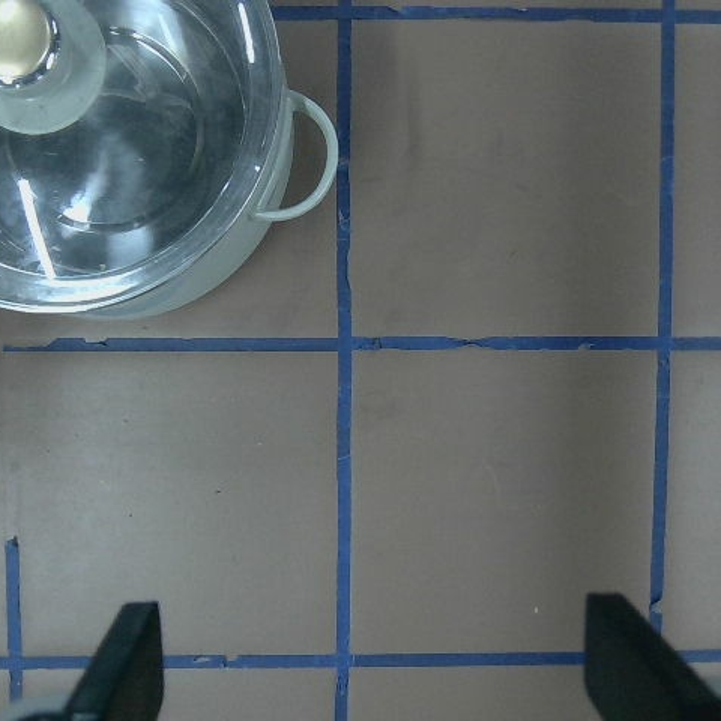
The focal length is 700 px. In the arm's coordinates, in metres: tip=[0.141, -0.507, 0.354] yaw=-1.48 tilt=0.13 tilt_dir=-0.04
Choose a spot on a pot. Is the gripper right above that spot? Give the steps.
Pot: at (59, 156)
Spot straight below the gripper: (328, 445)
Error right in the image ≈ -0.156 m
Error up in the image ≈ 0.185 m
Image right, in the arm's axes = (cos(yaw), sin(yaw)) = (cos(-1.48), sin(-1.48)) = (0.091, -0.996)
Image up, in the arm's axes = (-sin(yaw), cos(yaw)) = (0.996, 0.091)
Move = error right × image right + error up × image up = -0.156 × (0.091, -0.996) + 0.185 × (0.996, 0.091) = (0.170, 0.172) m
Goal = tip + move = (0.141, -0.507) + (0.170, 0.172) = (0.311, -0.335) m
Distance to move = √(0.170² + 0.172²) = 0.242 m
Lined up (within 0.02 m)? 0.242 ≥ 0.02, so no
